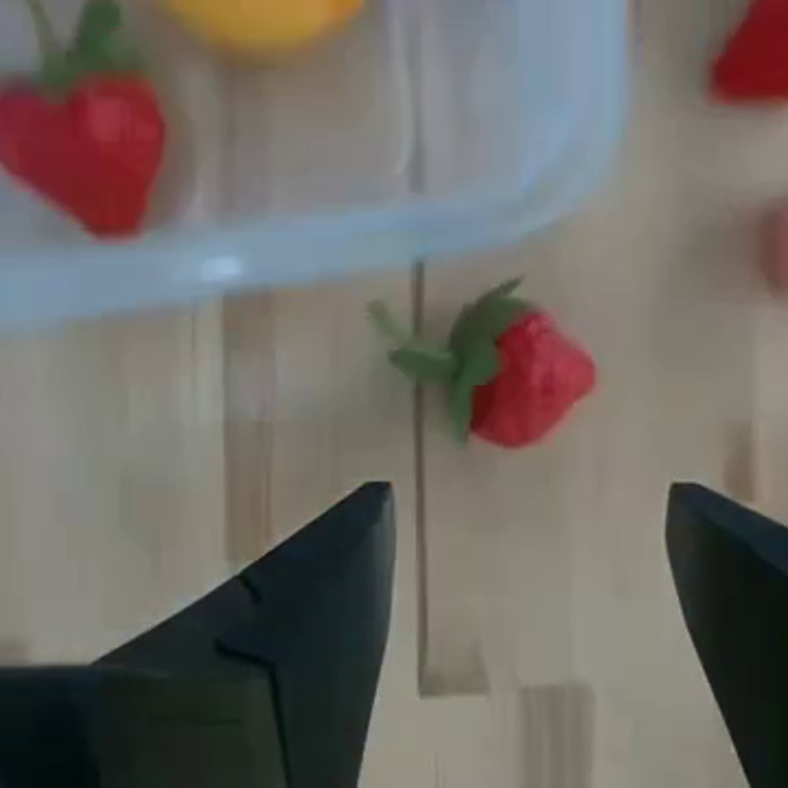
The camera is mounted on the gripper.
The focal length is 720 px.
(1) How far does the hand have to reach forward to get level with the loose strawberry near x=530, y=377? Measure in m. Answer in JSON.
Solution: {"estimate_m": 0.051}
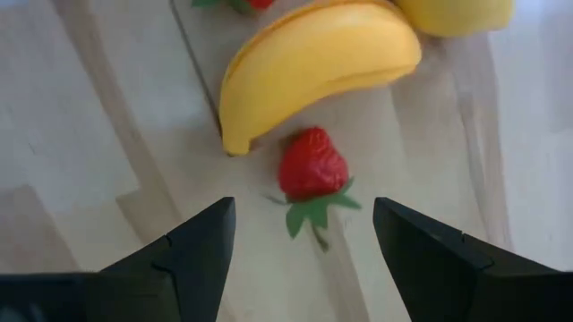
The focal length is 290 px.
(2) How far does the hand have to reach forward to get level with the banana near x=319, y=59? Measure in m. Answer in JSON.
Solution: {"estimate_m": 0.023}
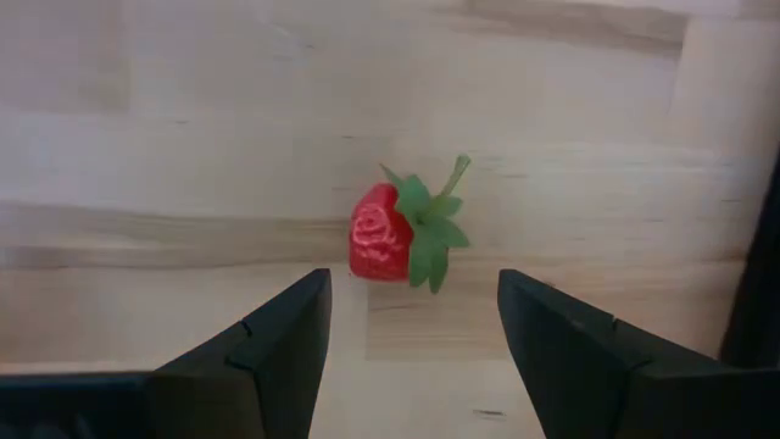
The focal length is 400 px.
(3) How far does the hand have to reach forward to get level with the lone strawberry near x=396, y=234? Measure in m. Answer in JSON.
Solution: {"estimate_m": 0.026}
